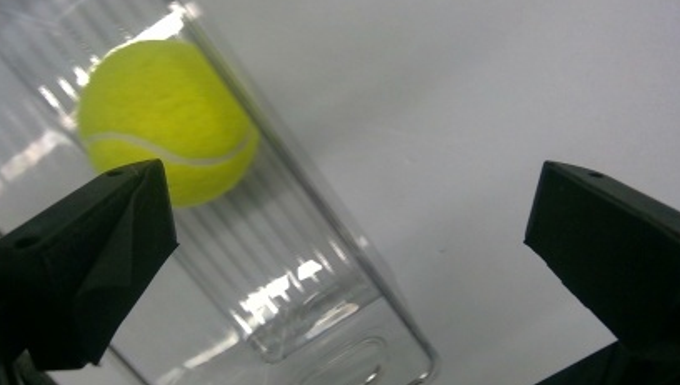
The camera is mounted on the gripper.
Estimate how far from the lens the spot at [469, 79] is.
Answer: 19.0 cm
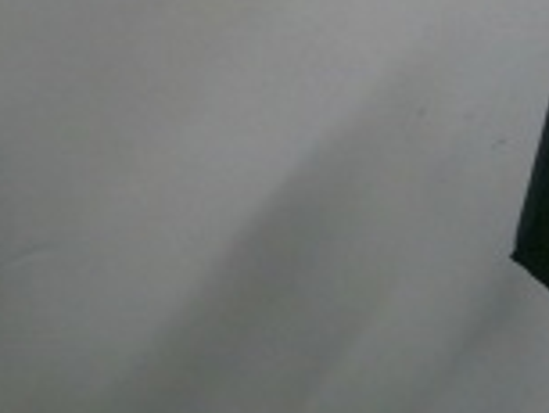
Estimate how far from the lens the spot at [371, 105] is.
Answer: 13.2 cm
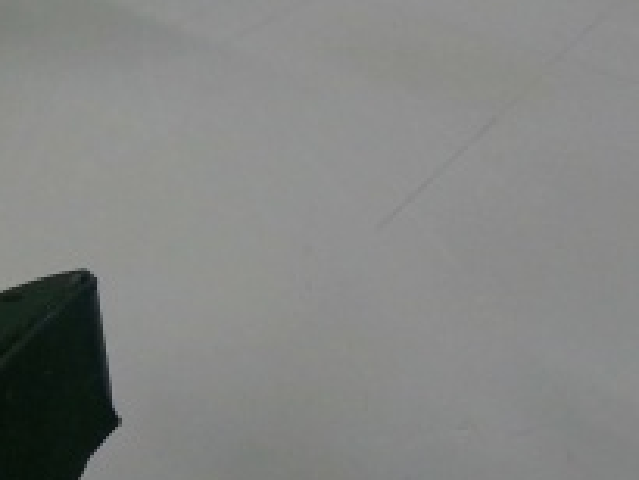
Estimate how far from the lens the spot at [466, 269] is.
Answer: 18.4 cm
